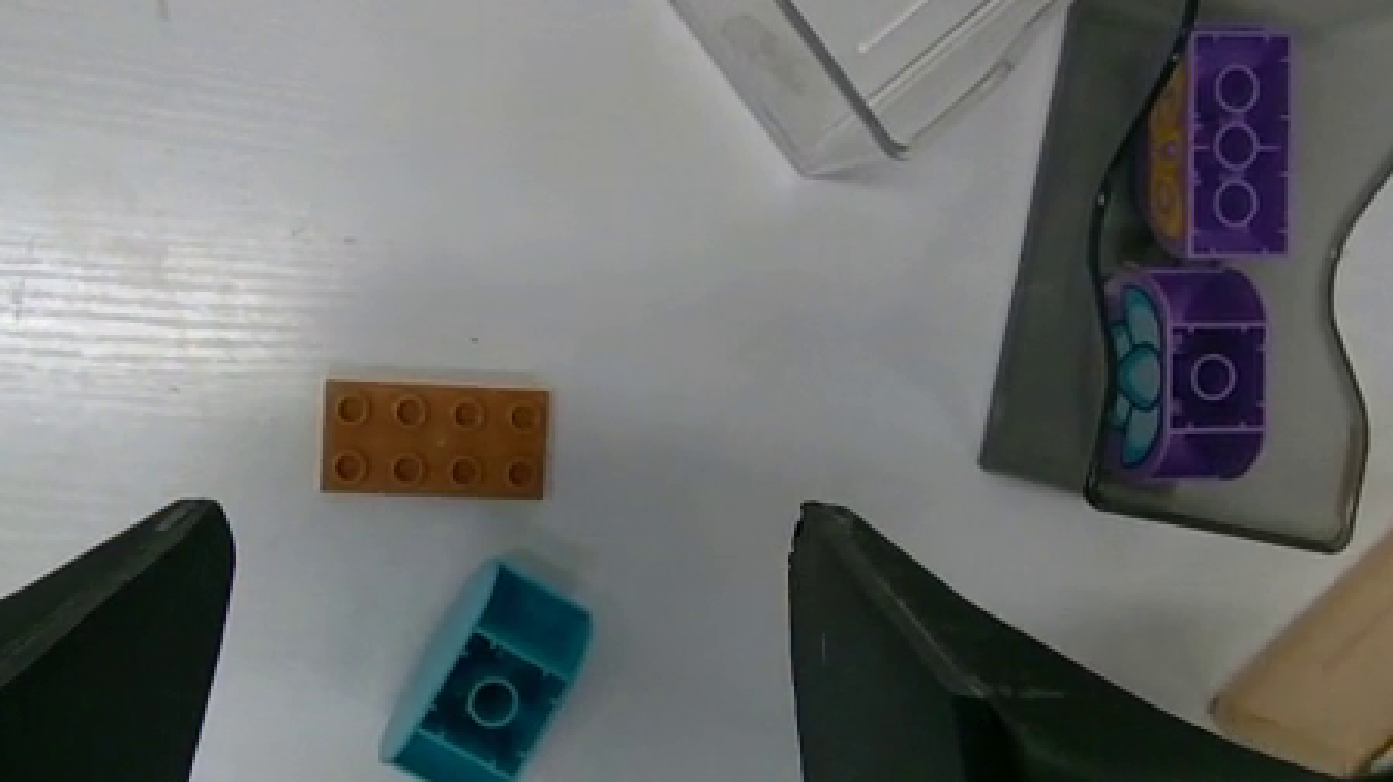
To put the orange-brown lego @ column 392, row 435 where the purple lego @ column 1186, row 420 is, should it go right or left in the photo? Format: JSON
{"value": "right"}
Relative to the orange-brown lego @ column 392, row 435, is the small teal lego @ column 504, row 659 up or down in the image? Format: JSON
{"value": "down"}
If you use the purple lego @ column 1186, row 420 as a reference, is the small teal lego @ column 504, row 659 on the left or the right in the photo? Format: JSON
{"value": "left"}
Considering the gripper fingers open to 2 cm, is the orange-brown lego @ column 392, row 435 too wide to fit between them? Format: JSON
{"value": true}
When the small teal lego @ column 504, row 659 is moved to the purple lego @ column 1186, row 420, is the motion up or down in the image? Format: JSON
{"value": "up"}
